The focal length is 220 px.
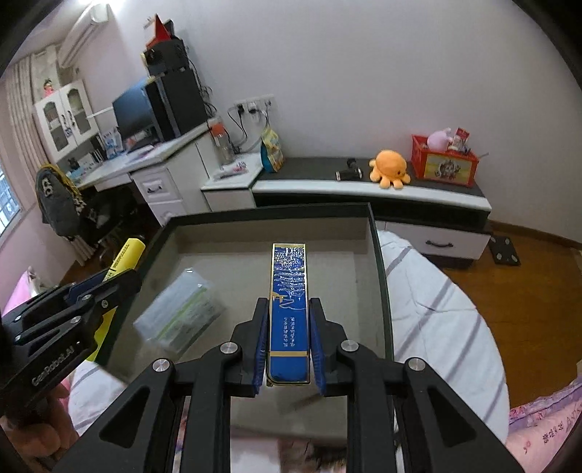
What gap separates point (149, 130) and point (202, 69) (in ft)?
1.97

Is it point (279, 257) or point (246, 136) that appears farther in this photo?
point (246, 136)

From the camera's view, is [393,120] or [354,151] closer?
[393,120]

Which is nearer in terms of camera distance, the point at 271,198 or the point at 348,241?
the point at 348,241

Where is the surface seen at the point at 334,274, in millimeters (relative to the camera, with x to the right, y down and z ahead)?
(54, 29, 251)

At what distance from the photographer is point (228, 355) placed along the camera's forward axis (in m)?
0.07

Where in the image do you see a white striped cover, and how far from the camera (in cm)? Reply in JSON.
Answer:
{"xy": [437, 309], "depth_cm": 19.1}

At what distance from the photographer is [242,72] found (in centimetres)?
92.5

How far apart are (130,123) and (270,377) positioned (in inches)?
70.42

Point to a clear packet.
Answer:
(182, 313)

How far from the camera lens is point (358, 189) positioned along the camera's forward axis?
899 mm

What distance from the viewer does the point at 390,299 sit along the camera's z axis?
0.21m

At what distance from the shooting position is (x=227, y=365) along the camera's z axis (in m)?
0.07

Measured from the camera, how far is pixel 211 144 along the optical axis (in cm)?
114.8

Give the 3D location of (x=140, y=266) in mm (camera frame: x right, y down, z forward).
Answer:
(-186, 22, 241)

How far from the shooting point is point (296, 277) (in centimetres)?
12.0

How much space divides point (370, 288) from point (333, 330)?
15.0 cm

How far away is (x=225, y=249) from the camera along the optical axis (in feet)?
1.01

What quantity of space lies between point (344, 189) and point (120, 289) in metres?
0.92
